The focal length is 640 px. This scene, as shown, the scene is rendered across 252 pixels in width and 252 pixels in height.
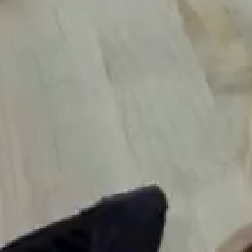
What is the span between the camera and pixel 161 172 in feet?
0.974

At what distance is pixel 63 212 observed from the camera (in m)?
0.291

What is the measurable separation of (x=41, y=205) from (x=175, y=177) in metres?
0.058

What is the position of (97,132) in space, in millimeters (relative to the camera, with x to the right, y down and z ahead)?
(-12, 3, 315)

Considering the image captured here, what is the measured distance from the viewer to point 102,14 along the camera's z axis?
36.2 cm

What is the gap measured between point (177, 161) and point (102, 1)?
115 millimetres

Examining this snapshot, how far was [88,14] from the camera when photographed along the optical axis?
363 millimetres

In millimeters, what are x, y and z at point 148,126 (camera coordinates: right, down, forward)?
(11, 0, 314)

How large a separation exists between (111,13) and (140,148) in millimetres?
91

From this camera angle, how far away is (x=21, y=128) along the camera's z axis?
1.057ft

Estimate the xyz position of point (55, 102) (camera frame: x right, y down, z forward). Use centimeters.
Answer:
(-3.2, -1.1, 32.9)

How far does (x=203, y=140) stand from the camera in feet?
0.999

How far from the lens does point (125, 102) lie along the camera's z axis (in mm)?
324

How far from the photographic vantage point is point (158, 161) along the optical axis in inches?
11.83

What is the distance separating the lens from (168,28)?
35.1 centimetres
